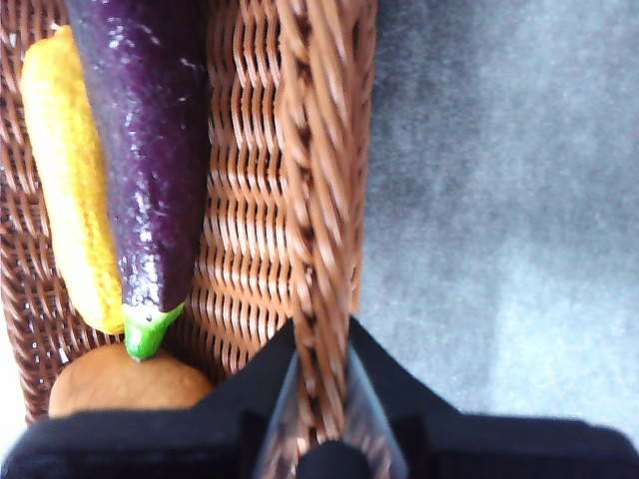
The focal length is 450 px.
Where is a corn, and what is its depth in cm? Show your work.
Position in the image: (75, 200)
Edges: (42, 40), (106, 334)
Span in pixels = sqrt((106 - 42)^2 + (334 - 40)^2) = 301 px
Real span ≈ 11.4 cm
Depth = focal length * real span / span in pixels = 450 * 11.4 / 301 = 17.0 cm
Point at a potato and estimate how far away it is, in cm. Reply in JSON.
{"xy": [125, 383], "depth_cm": 17.8}
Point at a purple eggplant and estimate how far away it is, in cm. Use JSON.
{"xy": [151, 170], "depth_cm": 14.6}
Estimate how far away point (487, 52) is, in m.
0.13
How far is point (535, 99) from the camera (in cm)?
12.2
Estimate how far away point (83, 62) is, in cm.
14.0
